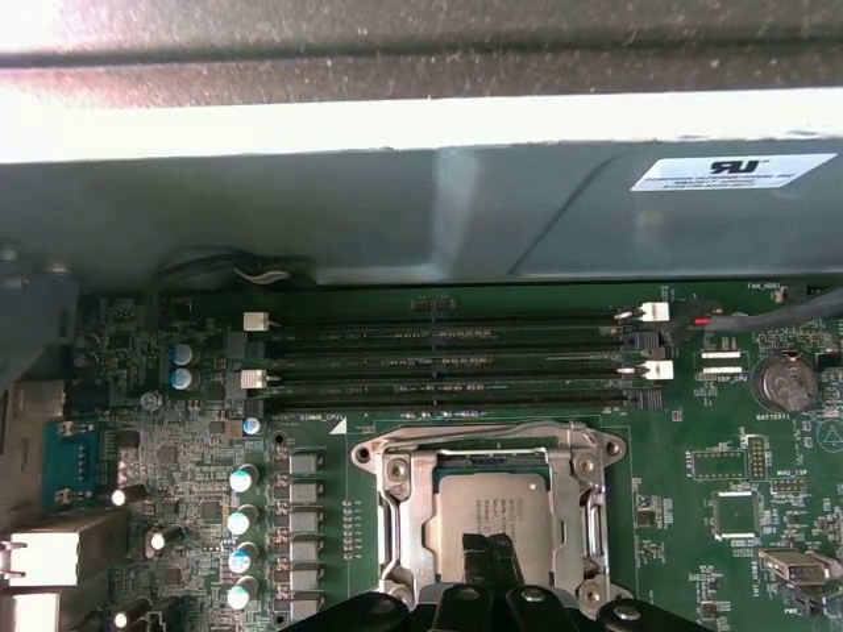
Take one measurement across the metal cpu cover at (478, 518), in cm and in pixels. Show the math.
True size ≈ 8.2 cm
Endpoints: (380, 519), (605, 517)
Size in the image = sqrt((605 - 380)^2 + (519 - 517)^2) = 225 px
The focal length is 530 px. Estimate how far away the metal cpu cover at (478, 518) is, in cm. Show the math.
Distance = focal length * true size / size in the image = 530 * 8.2 / 225 = 19.3 cm
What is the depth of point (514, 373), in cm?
19.8
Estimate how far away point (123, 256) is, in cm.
15.4
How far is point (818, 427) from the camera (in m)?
0.198
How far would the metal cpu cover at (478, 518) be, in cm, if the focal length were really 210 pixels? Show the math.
Distance = focal length * true size / size in the image = 210 * 8.2 / 225 = 7.7 cm
